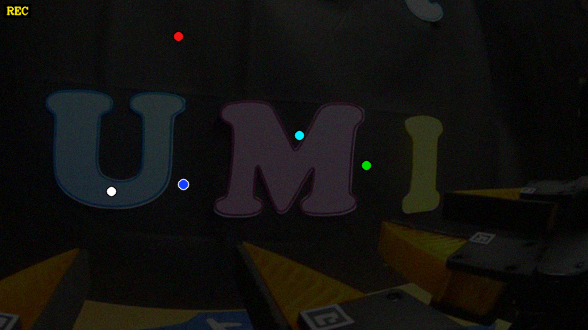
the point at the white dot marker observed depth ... 681 mm.
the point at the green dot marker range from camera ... 921 mm.
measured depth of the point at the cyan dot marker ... 844 mm.
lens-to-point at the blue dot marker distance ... 749 mm.
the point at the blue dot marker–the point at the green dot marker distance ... 497 mm.
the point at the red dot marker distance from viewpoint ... 708 mm.
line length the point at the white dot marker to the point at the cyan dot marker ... 488 mm.
